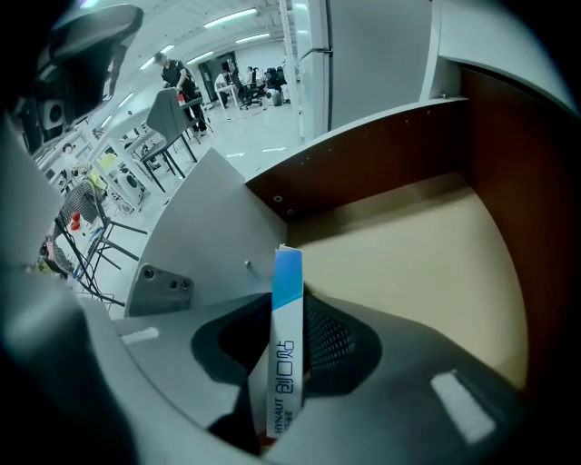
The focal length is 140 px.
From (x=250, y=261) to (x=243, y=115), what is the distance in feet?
11.076

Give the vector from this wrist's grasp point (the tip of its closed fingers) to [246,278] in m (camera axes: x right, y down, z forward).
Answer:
(-0.036, -0.003, 0.016)

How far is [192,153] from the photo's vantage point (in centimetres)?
118.6

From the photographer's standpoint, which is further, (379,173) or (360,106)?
(360,106)

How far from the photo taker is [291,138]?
1383 mm

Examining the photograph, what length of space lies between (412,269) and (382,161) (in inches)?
4.59

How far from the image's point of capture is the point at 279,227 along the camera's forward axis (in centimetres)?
20.7

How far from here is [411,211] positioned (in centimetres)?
12.9

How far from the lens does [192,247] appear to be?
0.084m

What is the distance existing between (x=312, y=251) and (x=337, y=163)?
0.114m

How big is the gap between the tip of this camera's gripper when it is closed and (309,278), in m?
0.067

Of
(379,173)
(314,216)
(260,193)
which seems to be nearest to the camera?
(379,173)

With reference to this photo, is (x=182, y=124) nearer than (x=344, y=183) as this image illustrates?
No

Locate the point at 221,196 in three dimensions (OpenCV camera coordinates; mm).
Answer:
(-68, -29, 124)

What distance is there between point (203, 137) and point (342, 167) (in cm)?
283.1

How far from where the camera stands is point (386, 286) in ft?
0.374

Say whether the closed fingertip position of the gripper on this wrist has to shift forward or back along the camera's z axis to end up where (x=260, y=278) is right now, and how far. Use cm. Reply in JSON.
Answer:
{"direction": "forward", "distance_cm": 3.2}

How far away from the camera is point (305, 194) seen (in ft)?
0.572

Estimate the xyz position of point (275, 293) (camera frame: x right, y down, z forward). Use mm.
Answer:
(-12, 51, 97)

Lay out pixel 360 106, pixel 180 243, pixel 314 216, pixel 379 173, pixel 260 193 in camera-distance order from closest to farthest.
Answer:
pixel 180 243
pixel 379 173
pixel 260 193
pixel 314 216
pixel 360 106

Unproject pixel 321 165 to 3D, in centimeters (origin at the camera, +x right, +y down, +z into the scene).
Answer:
(3.2, -6.5, 13.8)

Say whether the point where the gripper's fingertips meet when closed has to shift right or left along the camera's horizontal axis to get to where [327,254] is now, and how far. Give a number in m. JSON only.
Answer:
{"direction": "right", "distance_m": 0.052}

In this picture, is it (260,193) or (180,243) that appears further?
(260,193)

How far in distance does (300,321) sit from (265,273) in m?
0.073

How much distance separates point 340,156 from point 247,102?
4.473 metres

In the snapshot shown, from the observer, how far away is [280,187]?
16.5 centimetres

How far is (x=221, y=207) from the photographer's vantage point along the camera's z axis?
0.120 m
